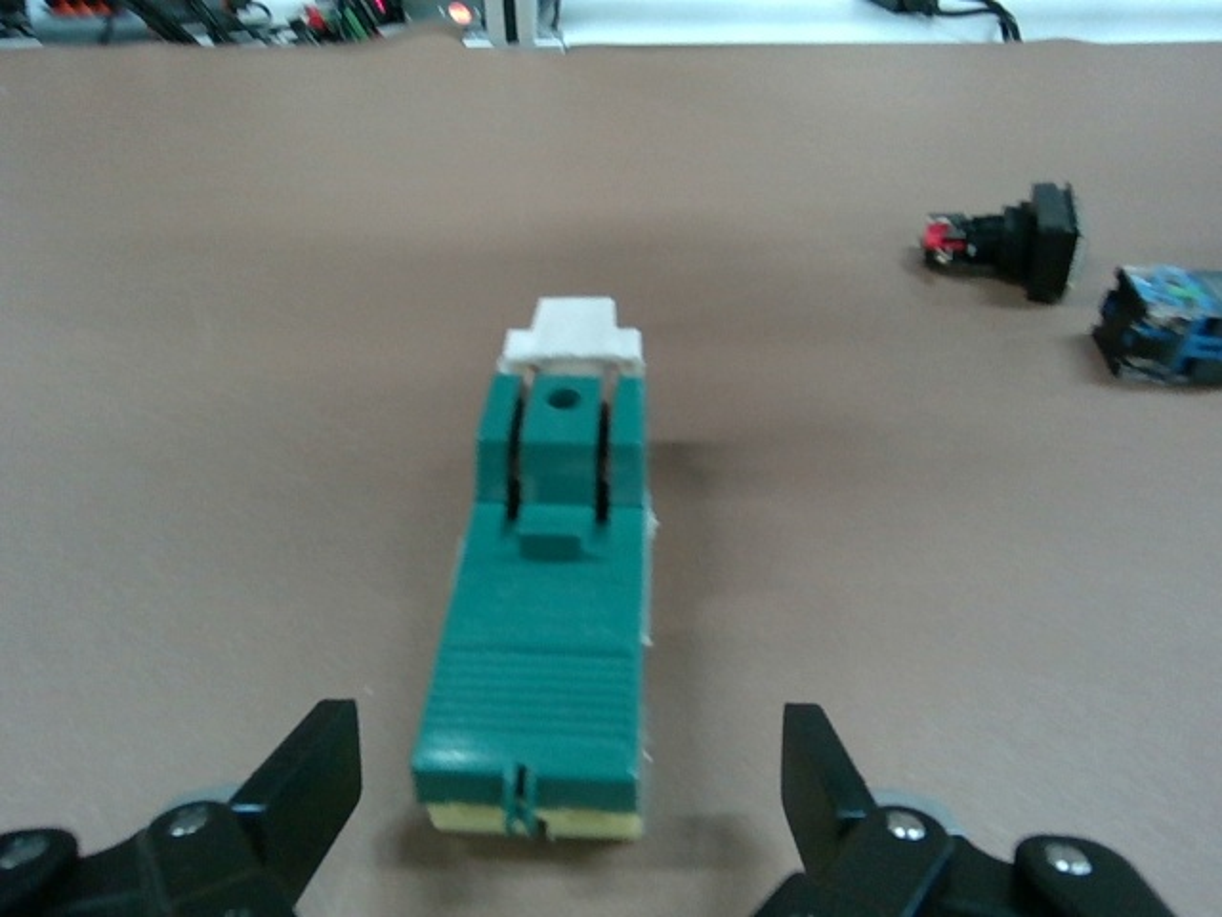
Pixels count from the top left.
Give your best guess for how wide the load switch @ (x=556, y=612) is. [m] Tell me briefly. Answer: Around 0.045 metres across.
